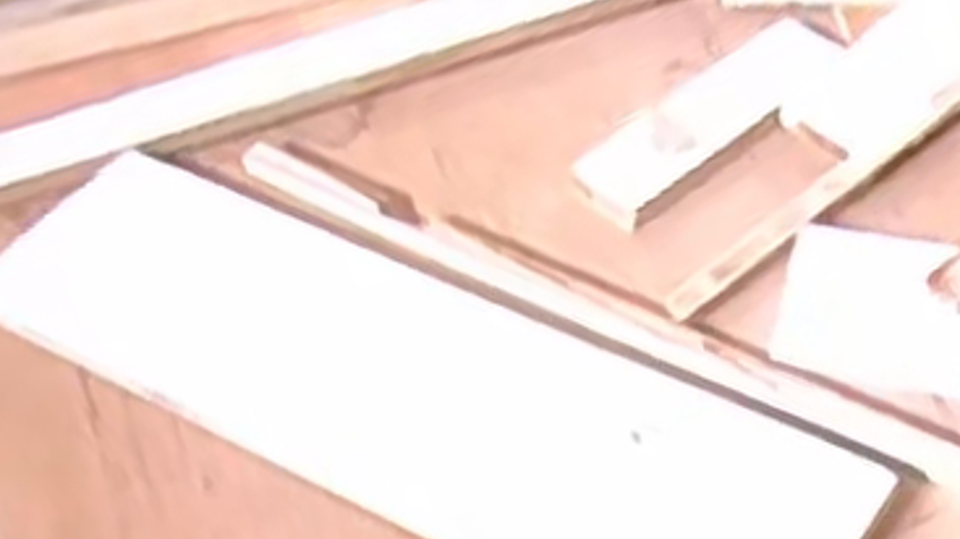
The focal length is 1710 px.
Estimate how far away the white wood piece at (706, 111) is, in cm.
113.7
